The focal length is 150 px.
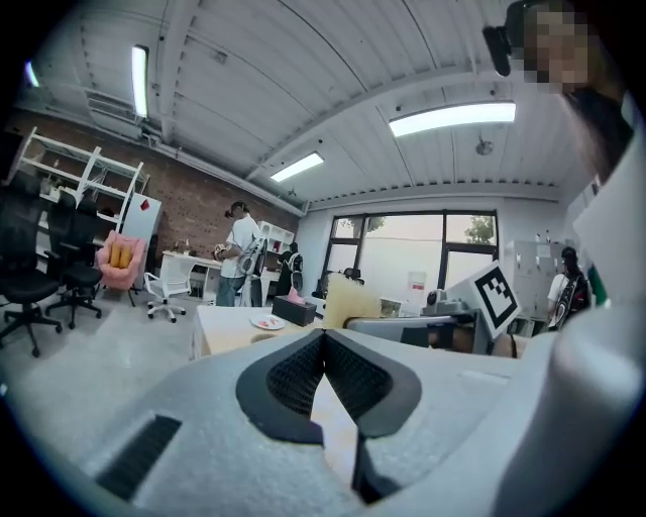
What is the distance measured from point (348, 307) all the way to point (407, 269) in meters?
2.960

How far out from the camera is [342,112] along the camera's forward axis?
1.291 metres

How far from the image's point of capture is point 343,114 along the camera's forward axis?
4.313 ft

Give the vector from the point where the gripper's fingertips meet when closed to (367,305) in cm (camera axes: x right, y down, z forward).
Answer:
(4.2, 0.4, 5.1)

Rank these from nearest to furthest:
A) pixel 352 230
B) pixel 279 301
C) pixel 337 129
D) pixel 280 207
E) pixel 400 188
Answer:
1. pixel 279 301
2. pixel 337 129
3. pixel 400 188
4. pixel 352 230
5. pixel 280 207

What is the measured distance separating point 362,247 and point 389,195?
126.1 cm

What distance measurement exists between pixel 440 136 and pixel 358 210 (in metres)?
2.296

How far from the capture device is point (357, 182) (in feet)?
9.447

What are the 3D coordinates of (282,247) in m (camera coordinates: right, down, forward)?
(-1.105, -0.168, 4.024)

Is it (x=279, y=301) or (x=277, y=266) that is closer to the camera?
(x=279, y=301)

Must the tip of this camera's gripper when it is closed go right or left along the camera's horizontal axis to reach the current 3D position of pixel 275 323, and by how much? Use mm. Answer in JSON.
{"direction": "left", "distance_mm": 218}

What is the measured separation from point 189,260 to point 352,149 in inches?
112.66

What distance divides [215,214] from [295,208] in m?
2.002

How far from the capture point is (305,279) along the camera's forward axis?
12.791 ft

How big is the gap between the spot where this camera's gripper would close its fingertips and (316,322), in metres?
0.754

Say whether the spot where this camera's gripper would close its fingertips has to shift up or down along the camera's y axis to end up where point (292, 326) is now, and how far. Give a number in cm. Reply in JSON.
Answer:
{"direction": "down", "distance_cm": 28.4}

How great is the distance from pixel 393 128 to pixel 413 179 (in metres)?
1.433

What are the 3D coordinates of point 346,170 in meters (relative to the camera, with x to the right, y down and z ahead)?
(0.434, -1.548, 2.583)

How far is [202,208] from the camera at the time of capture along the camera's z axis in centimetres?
266.6

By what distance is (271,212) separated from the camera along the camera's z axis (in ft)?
12.727

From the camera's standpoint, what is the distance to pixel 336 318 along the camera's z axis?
0.483 feet

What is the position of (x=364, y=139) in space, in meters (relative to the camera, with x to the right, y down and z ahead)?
(0.583, -1.600, 1.801)

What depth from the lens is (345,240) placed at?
3.711 meters

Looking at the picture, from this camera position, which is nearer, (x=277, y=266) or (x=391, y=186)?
(x=391, y=186)

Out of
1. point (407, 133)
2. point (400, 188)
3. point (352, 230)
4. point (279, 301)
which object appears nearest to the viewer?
point (279, 301)

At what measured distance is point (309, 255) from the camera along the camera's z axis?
4.020 m
